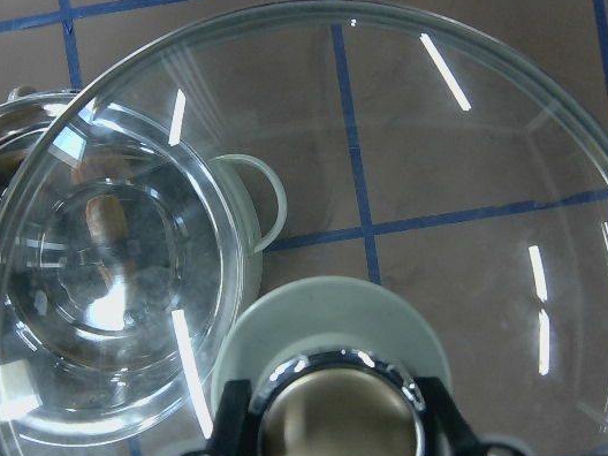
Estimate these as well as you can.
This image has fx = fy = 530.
**Question:** Of the surface at (291, 329) and the surface at (365, 440), which is a longer way from the camera?
**Answer:** the surface at (291, 329)

**Question:** Pick the farther one: the surface at (413, 209) or the surface at (248, 335).
**Answer:** the surface at (413, 209)

**Question:** Work out how far the surface at (20, 17) is from the camera's viewpoint. Report lengths in cm. Don't use digits.
**Answer:** forty-eight centimetres

**Question:** is the surface at (241, 98) closer than 30 centimetres to the camera
**Answer:** no

**Question:** In this photo, does the surface at (418, 137) lie less than 100 centimetres from the point the shot was taken from?
**Answer:** yes

**Question:** Find the real distance, not the image one, between the surface at (418, 137) and the surface at (241, 98). Report lengths in cm. Don't use digits.
**Answer:** sixteen centimetres

